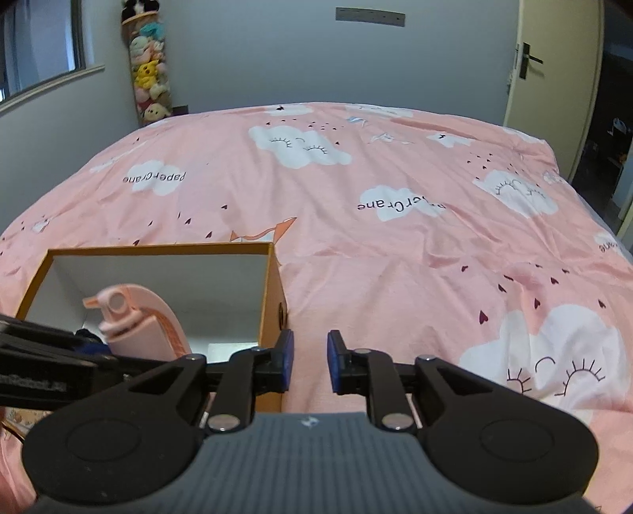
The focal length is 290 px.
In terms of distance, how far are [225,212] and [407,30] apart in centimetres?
175.2

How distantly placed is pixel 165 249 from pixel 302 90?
5.952ft

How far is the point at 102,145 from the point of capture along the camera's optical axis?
143.7cm

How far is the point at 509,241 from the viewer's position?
0.418 meters

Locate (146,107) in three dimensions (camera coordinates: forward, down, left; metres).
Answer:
(1.640, -1.124, 1.164)

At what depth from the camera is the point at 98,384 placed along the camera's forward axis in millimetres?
85

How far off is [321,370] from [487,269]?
21.4cm

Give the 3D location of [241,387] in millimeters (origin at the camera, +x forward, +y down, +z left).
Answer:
(74, 33, 19)

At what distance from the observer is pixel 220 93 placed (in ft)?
5.690

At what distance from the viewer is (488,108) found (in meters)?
1.505

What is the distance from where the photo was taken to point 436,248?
0.371 metres

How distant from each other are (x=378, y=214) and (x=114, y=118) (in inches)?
76.69

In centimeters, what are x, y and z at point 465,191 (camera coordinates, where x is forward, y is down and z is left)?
(54.0, -15.6, -31.8)

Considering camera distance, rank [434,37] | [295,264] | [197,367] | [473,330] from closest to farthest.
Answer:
[197,367] < [473,330] < [295,264] < [434,37]

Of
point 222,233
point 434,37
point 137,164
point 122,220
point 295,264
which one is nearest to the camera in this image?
point 295,264

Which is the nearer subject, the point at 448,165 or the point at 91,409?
the point at 91,409

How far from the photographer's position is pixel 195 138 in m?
0.663

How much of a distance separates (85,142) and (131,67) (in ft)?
2.177

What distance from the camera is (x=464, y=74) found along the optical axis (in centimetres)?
140.8

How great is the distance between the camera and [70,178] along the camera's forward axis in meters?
0.658

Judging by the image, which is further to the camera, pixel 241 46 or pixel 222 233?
pixel 241 46

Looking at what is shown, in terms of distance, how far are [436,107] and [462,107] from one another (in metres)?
0.180

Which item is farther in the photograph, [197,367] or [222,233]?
[222,233]
